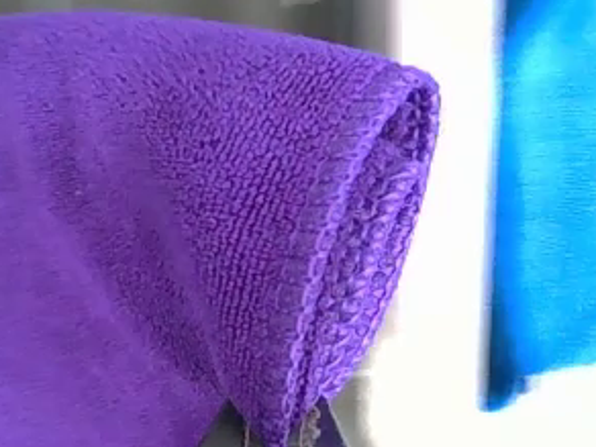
What depth does the camera see the spot at pixel column 90, row 147 at?
0.154 m.
hey which is further back, the spot at pixel column 239, row 127 or the spot at pixel column 543, row 19
The spot at pixel column 543, row 19.
Of the two, the spot at pixel column 156, row 7 and the spot at pixel column 296, row 88, which one is farther back?
The spot at pixel column 156, row 7.
Please determine how far apart the spot at pixel column 543, row 19 and the spot at pixel column 296, row 88 are.
0.144 m.
Depth reading at the spot at pixel column 333, row 141?
0.121 m.
